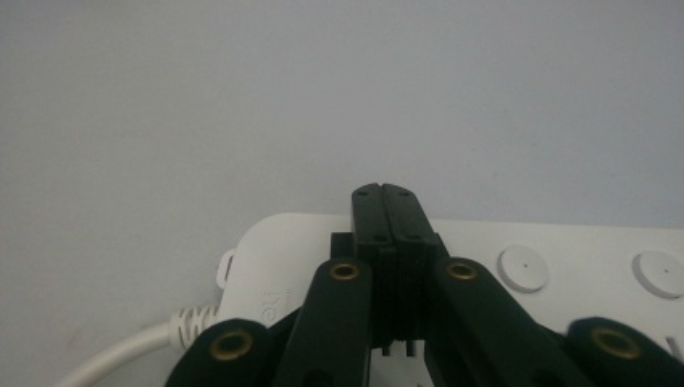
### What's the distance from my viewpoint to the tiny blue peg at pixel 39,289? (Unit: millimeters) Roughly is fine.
I don't see a tiny blue peg.

### distance camera point 483,371
(Unit: millimeters) Roughly is fine.
50 millimetres

### How far is the strip at pixel 563,249 from where the picture was taken? (Unit: millimeters) Roughly is fine.
116 millimetres

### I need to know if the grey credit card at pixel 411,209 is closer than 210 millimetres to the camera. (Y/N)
I can't tell, because I don't see any grey credit card.

